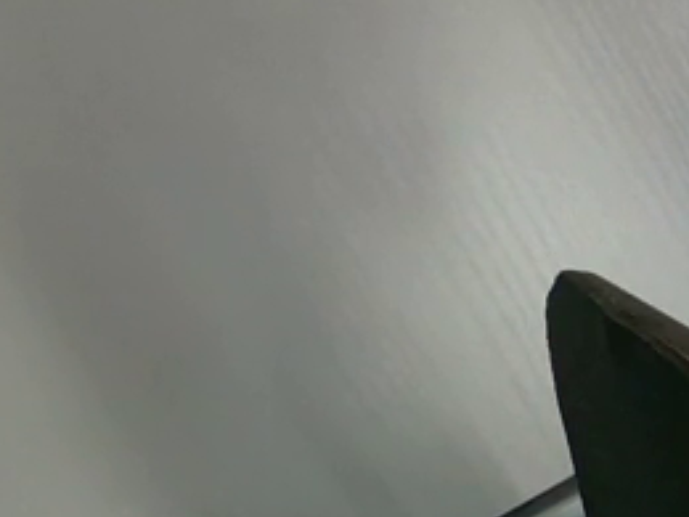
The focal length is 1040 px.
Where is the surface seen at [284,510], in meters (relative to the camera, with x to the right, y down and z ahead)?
(-0.021, 0.084, 0.357)

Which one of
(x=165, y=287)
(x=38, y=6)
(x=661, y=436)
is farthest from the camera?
(x=165, y=287)

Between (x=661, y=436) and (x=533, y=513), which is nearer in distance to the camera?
(x=661, y=436)

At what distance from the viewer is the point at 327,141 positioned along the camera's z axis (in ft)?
1.08

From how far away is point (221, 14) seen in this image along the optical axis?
32.0 centimetres

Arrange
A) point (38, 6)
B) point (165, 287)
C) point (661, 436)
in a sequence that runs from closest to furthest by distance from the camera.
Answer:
1. point (661, 436)
2. point (38, 6)
3. point (165, 287)

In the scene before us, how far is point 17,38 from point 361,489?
18.7cm

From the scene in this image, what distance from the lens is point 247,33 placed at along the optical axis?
0.32m

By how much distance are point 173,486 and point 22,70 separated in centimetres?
14.9

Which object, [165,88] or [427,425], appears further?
[427,425]

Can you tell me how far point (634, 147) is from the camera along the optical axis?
1.082ft

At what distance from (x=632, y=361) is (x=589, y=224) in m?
0.22

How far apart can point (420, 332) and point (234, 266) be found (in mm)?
64

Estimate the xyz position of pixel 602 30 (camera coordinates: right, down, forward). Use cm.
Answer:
(7.9, -7.0, 32.2)

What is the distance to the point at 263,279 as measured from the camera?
339 millimetres

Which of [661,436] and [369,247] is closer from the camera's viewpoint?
[661,436]

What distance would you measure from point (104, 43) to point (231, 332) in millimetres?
103

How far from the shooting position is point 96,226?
33.5 centimetres

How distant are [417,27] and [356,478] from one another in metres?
0.15

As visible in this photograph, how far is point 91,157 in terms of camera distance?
33.0cm

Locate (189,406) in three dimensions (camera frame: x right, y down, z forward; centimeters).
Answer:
(-5.2, 4.9, 34.9)

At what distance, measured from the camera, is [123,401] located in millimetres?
348

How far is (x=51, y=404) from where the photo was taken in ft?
1.15
